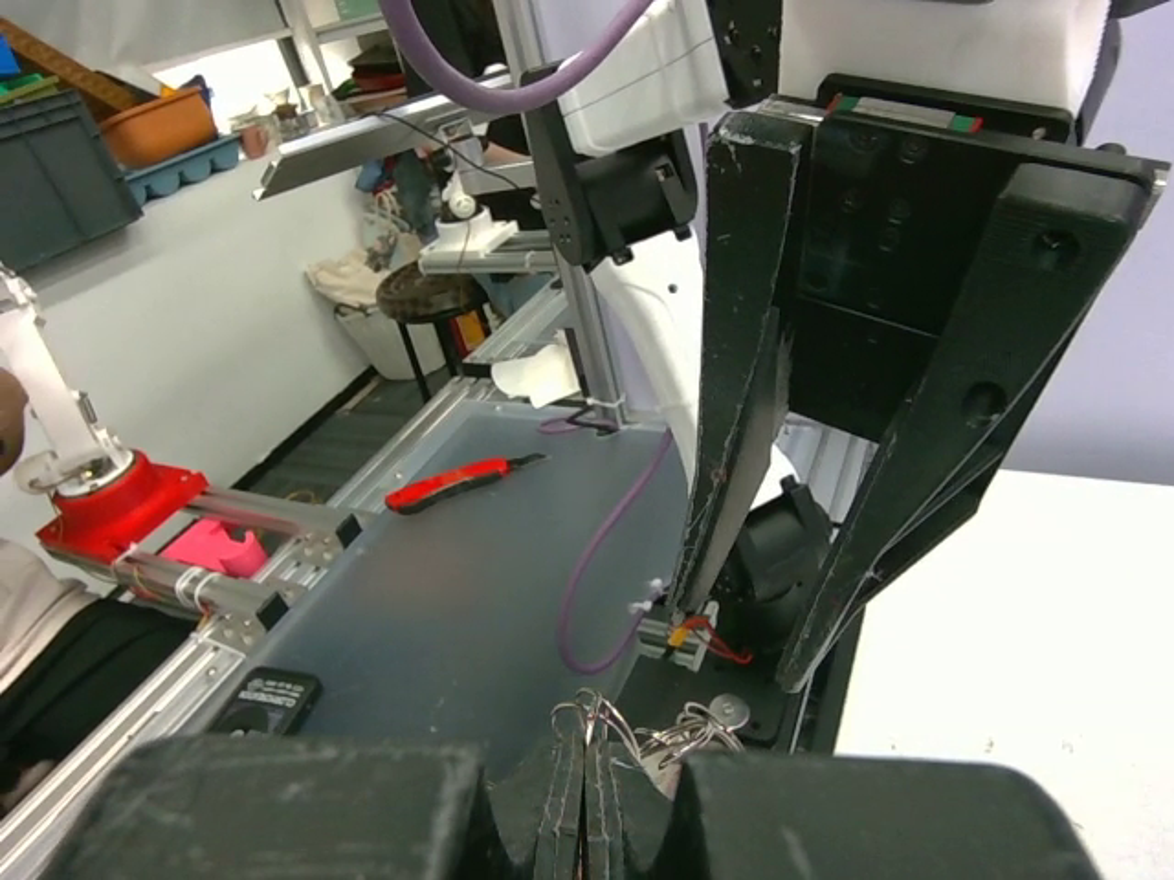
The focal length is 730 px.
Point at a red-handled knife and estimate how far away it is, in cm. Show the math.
Position in the image: (468, 481)
Edge pixels: (388, 507), (513, 458)
Span in pixels = √((513 - 388)² + (507 - 458)²) = 134 px
Real span ≈ 14.2 cm
Depth = focal length · real span / span in pixels = 730 · 14.2 / 134 = 77.4 cm
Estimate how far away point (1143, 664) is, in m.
0.48
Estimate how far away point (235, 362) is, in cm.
217.0
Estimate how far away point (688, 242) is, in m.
0.48
